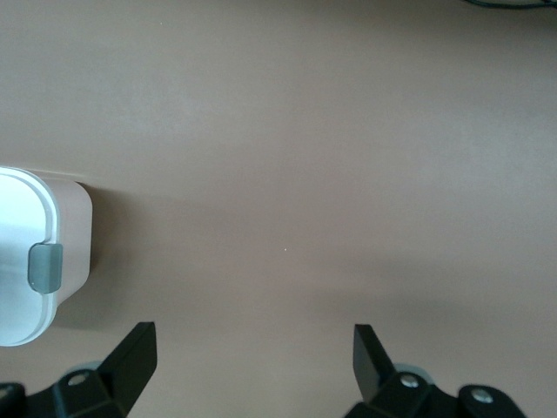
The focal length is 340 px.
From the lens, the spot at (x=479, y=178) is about 0.57 meters away.
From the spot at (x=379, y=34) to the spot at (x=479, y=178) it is 0.30 meters.
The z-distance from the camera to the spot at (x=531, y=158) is 0.57 meters.
